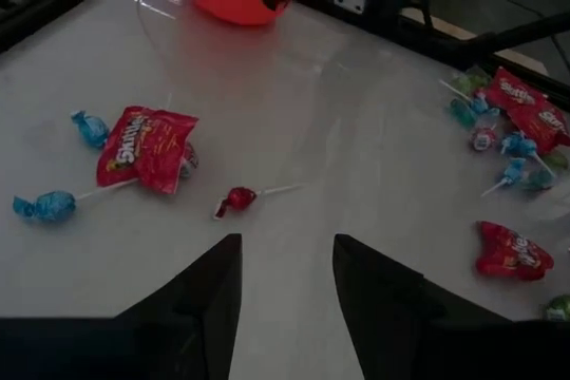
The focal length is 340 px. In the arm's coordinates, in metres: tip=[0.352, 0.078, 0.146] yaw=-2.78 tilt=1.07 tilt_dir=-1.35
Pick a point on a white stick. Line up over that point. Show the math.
White stick: pixel (118, 185)
Where the gripper would land: (220, 365)
Gap right in the image ≈ -0.093 m
Gap up in the image ≈ 0.124 m
Image right, in the arm's axes = (cos(yaw), sin(yaw)) = (cos(-2.78), sin(-2.78)) = (-0.935, -0.354)
Image up, in the arm's axes = (-sin(yaw), cos(yaw)) = (0.354, -0.935)
Move = gap right × image right + gap up × image up = -0.093 × (-0.935, -0.354) + 0.124 × (0.354, -0.935) = (0.131, -0.083) m
Goal = tip + move = (0.352, 0.078) + (0.131, -0.083) = (0.483, -0.005) m
Distance to move = √(0.131² + (-0.083)²) = 0.155 m
Lined up already (within 0.02 m)? 0.155 ≥ 0.02, so no
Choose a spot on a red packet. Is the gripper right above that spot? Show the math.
Red packet: pixel (513, 258)
Where the gripper would land: (220, 365)
Gap right in the image ≈ 0.251 m
Gap up in the image ≈ 0.096 m
Image right, in the arm's axes = (cos(yaw), sin(yaw)) = (cos(-2.78), sin(-2.78)) = (-0.935, -0.354)
Image up, in the arm's axes = (-sin(yaw), cos(yaw)) = (0.354, -0.935)
Move = gap right × image right + gap up × image up = 0.251 × (-0.935, -0.354) + 0.096 × (0.354, -0.935) = (-0.201, -0.179) m
Goal = tip + move = (0.352, 0.078) + (-0.201, -0.179) = (0.151, -0.101) m
Distance to move = √((-0.201)² + (-0.179)²) = 0.269 m
Lined up (within 0.02 m)? 0.269 ≥ 0.02, so no
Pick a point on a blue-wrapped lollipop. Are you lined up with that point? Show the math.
Blue-wrapped lollipop: pixel (93, 128)
Where the gripper would land: (220, 365)
Gap right in the image ≈ -0.123 m
Gap up in the image ≈ 0.164 m
Image right, in the arm's axes = (cos(yaw), sin(yaw)) = (cos(-2.78), sin(-2.78)) = (-0.935, -0.354)
Image up, in the arm's axes = (-sin(yaw), cos(yaw)) = (0.354, -0.935)
Move = gap right × image right + gap up × image up = -0.123 × (-0.935, -0.354) + 0.164 × (0.354, -0.935) = (0.173, -0.110) m
Goal = tip + move = (0.352, 0.078) + (0.173, -0.110) = (0.525, -0.032) m
Distance to move = √(0.173² + (-0.110)²) = 0.205 m
Lined up (within 0.02 m)? 0.205 ≥ 0.02, so no
